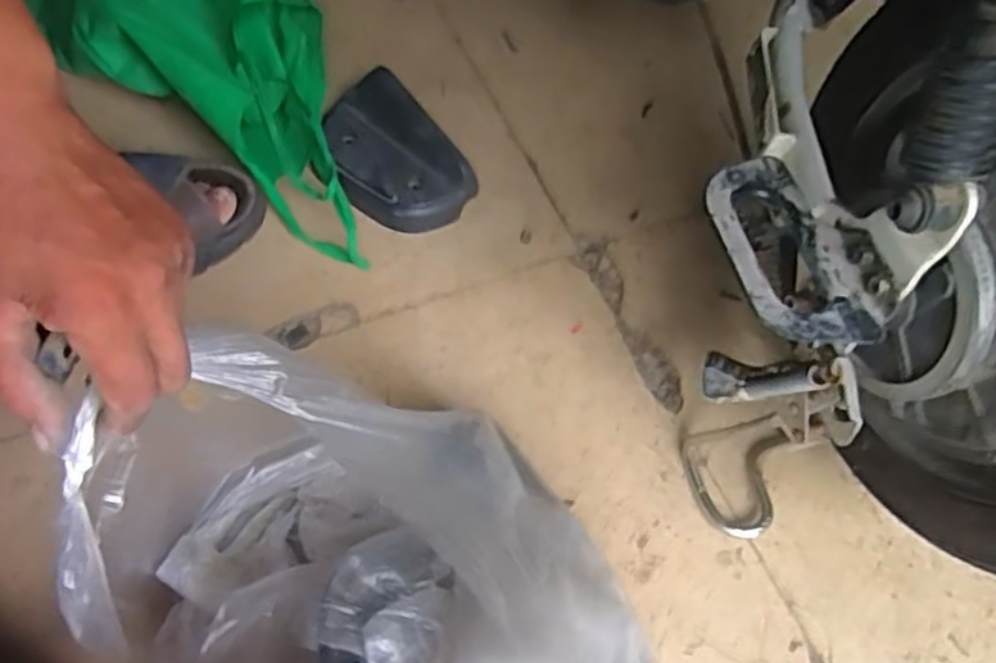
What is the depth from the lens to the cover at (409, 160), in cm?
75.0
